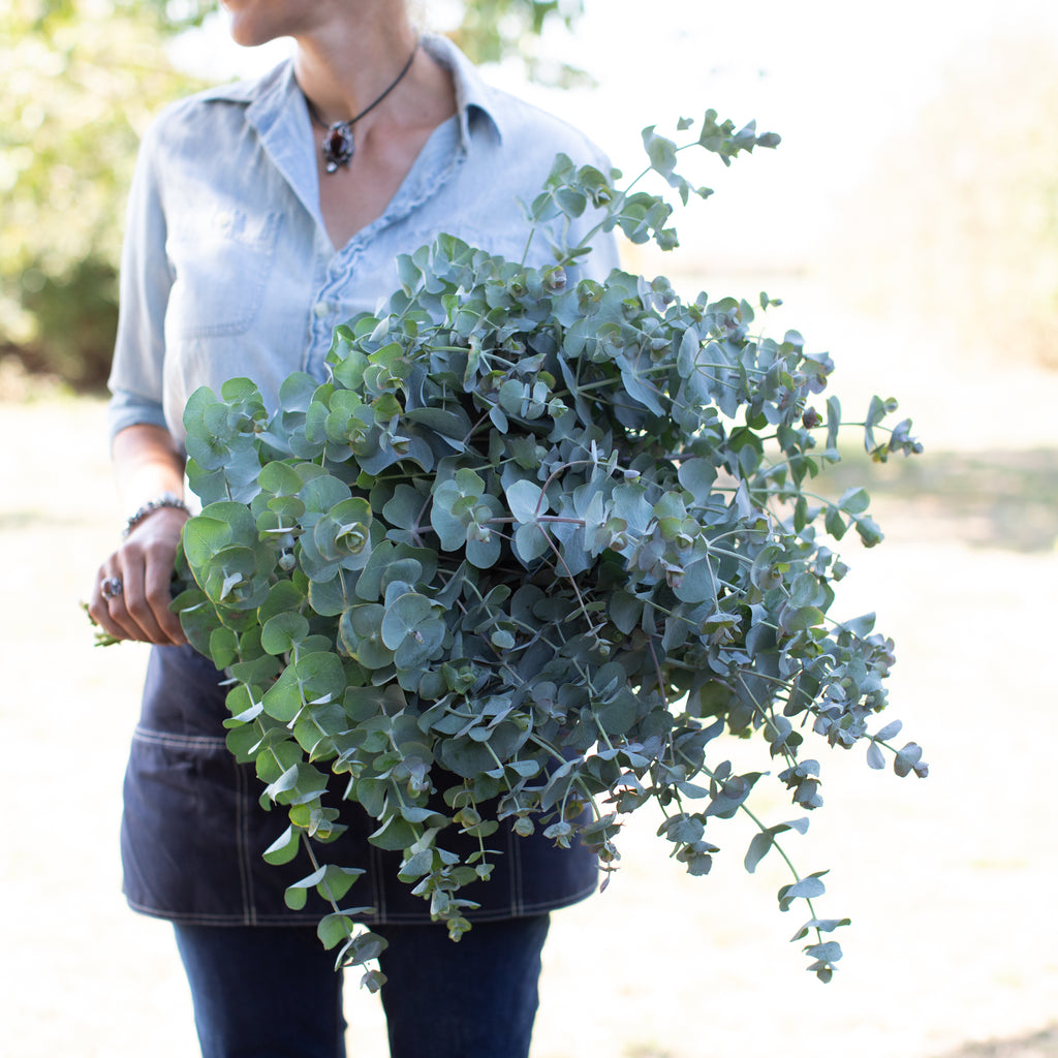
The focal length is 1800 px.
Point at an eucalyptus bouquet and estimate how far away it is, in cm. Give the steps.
Location: (535, 562)
Edges: (237, 752), (828, 371)
Size in pixels = √((828 - 237)² + (752 - 371)²) = 703 px
Physical size ≈ 50.3 cm
Distance from the camera = focal length × physical size / size in pixels = 1800 × 50.3 / 703 = 128.8 cm
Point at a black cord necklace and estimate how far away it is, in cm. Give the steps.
Location: (343, 130)
Edges: (323, 160), (417, 41)
Size in pixels = √((417 - 323)² + (160 - 41)²) = 152 px
Physical size ≈ 14.0 cm
Distance from the camera = focal length × physical size / size in pixels = 1800 × 14.0 / 152 = 165.8 cm
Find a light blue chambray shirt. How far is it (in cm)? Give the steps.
Location: (278, 249)
Edges: (122, 308), (562, 122)
Size in pixels = √((562 - 122)² + (308 - 122)²) = 478 px
Physical size ≈ 43.4 cm
Distance from the camera = focal length × physical size / size in pixels = 1800 × 43.4 / 478 = 163.4 cm
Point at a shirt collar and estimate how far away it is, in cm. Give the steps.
Location: (439, 49)
Edges: (205, 95), (502, 93)
Size in pixels = √((502 - 205)² + (95 - 93)²) = 297 px
Physical size ≈ 27.8 cm
Distance from the camera = focal length × physical size / size in pixels = 1800 × 27.8 / 297 = 168.5 cm
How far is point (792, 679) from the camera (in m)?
1.298
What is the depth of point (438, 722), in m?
1.258
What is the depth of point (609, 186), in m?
1.368
